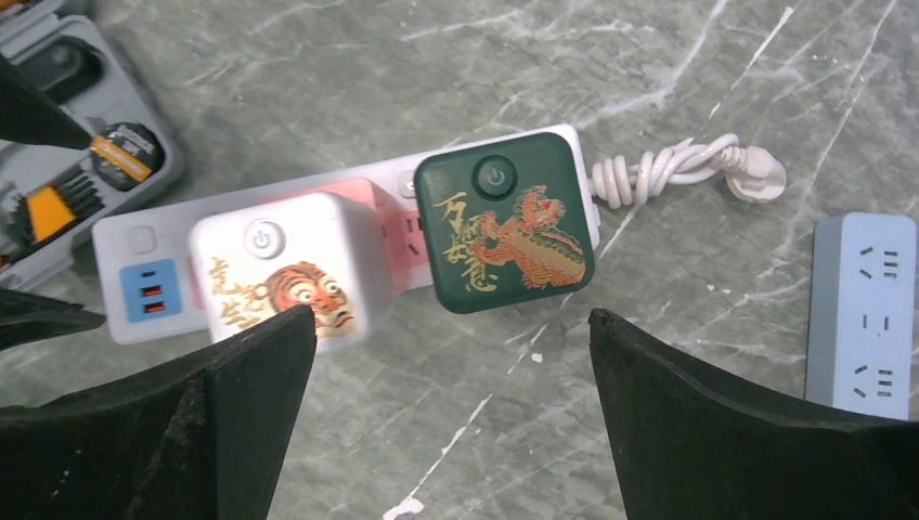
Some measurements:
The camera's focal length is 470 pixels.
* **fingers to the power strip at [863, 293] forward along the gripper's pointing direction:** 8 centimeters
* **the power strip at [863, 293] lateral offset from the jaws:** 24 centimeters to the right
